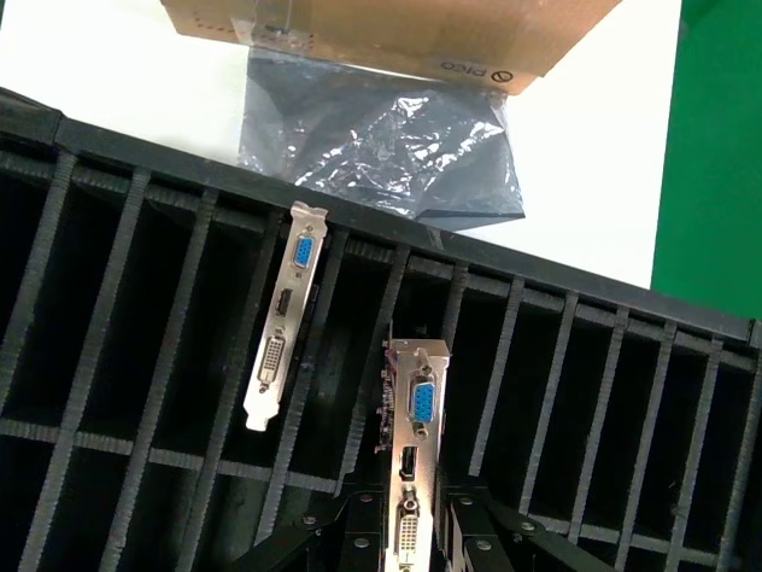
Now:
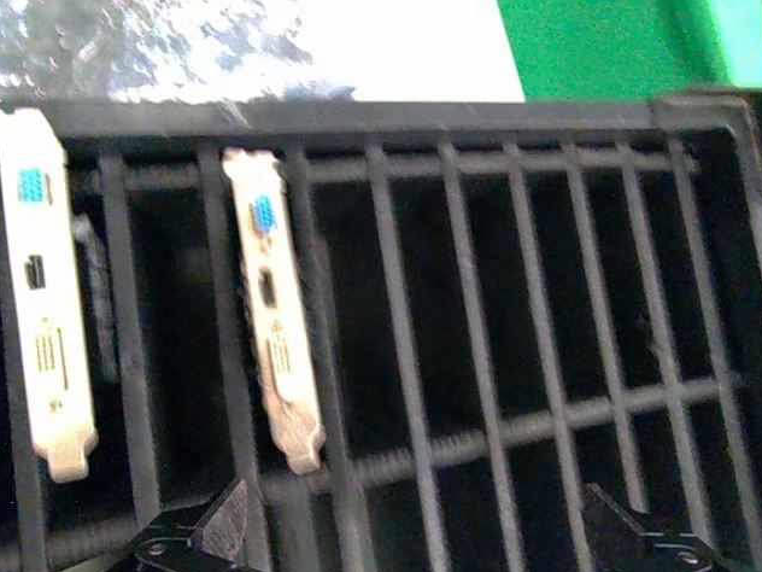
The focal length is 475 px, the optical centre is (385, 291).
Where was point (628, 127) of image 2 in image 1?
[725, 334]
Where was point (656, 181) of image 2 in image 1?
[736, 376]
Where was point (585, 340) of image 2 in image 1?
[620, 478]
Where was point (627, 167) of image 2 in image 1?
[714, 358]
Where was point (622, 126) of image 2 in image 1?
[720, 332]
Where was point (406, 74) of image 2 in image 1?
[565, 192]
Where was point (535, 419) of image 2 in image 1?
[556, 523]
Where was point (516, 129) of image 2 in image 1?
[631, 307]
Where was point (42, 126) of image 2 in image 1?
[323, 215]
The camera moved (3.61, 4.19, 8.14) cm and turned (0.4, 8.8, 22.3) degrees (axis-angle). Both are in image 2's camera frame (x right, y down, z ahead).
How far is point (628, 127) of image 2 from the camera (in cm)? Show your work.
Match in image 1: (725, 334)
Lens distortion: small
Corrected for the turn = (725, 334) rotated by (-0.4, -8.8, -22.3) degrees = (619, 226)
Shift in y = 226 - 127 = 99 px
Pixels from centre = 226 - 291 = -65 px
Depth = (focal length * move down - pixels from centre * move ahead) / shift = (475 * 4.19 - (-65) * 8.14) / 99 = (1990.25 - (-529.1)) / 99 = 2519.35 / 99 = 25.4 cm
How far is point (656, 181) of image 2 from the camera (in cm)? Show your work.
Match in image 1: (736, 376)
Lens distortion: small
Corrected for the turn = (736, 376) rotated by (-0.4, -8.8, -22.3) degrees = (641, 258)
Shift in y = 258 - 181 = 77 px
Pixels from centre = 258 - 291 = -33 px
Depth = (focal length * move down - pixels from centre * move ahead) / shift = (475 * 4.19 - (-33) * 8.14) / 77 = (1990.25 - (-268.62)) / 77 = 2258.87 / 77 = 29.3 cm
